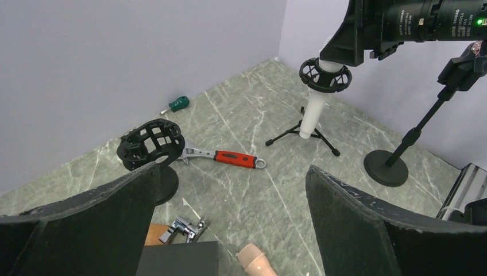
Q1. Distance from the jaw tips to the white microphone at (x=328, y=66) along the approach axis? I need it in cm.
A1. I'd say 28.8 cm.

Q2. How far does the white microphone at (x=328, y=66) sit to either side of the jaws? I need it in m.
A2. Just about 0.151 m right.

